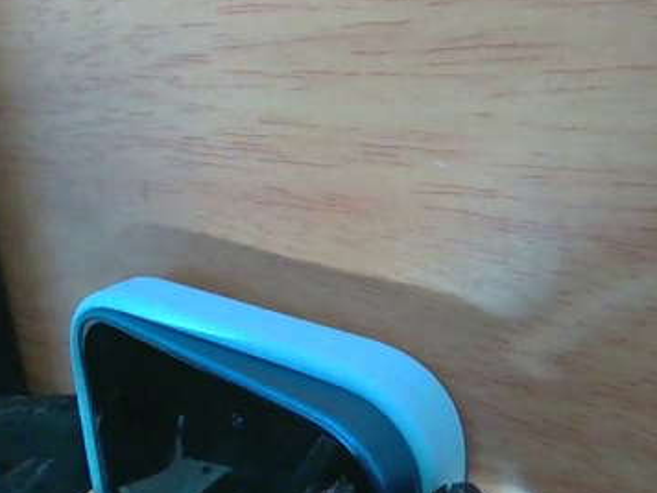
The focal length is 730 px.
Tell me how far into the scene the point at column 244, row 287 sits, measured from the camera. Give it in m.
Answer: roughly 0.122 meters
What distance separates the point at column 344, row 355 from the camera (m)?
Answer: roughly 0.103 meters
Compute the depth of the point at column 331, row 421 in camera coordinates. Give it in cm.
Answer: roughly 9.3 centimeters
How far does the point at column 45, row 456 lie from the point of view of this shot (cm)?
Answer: roughly 14.9 centimeters
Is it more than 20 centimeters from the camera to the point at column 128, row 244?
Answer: no
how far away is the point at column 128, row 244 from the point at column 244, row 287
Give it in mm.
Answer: roughly 30 millimeters
